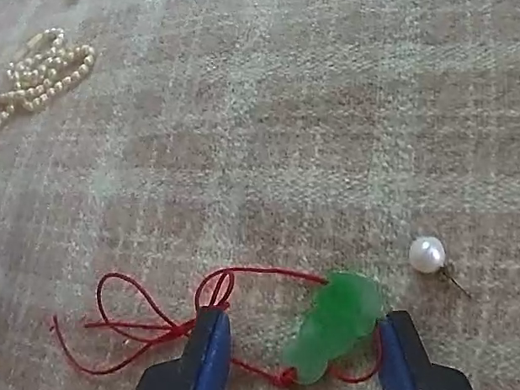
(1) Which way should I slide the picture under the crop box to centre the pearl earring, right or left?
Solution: left
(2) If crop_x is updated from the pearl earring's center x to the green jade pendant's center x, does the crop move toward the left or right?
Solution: left
